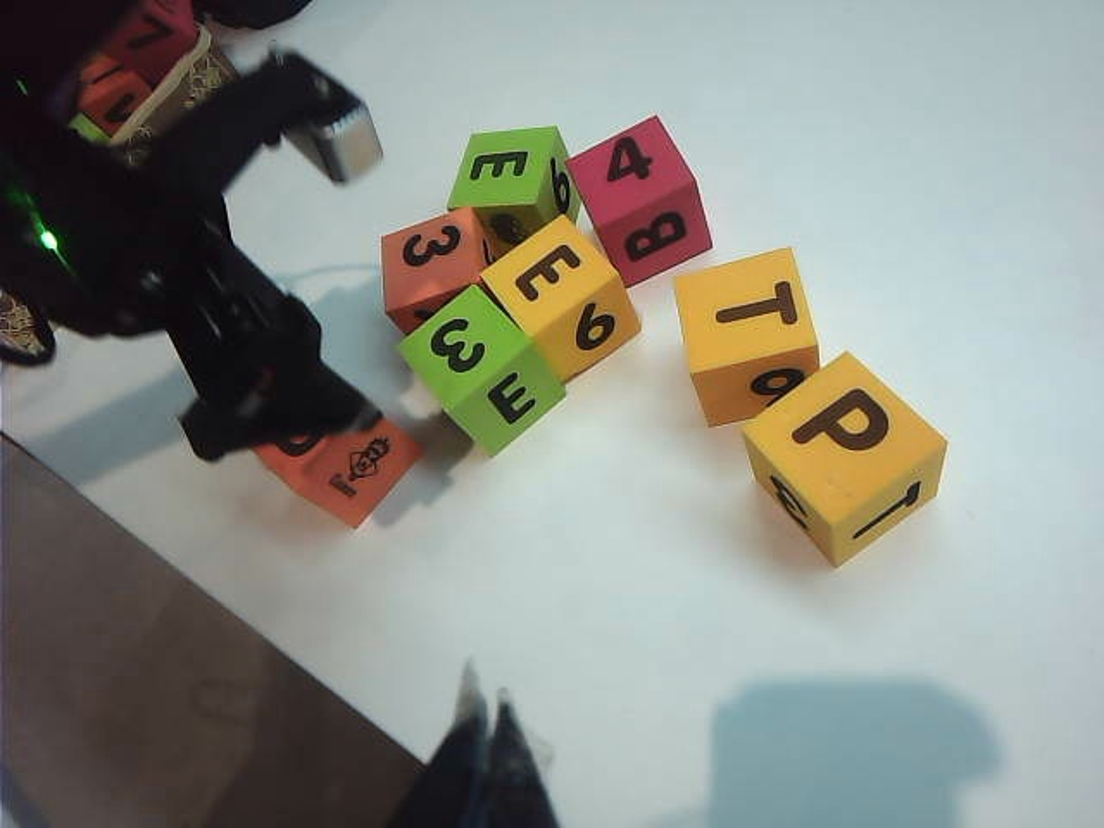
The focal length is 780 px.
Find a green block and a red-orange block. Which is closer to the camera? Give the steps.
Green block: at (480, 366), depth ≈ 35.1 cm
Red-orange block: at (435, 257), depth ≈ 39.1 cm
Comparison: 35.1 < 39.1
Answer: green block
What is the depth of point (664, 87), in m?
0.47
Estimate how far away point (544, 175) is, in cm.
39.7
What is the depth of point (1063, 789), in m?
0.26
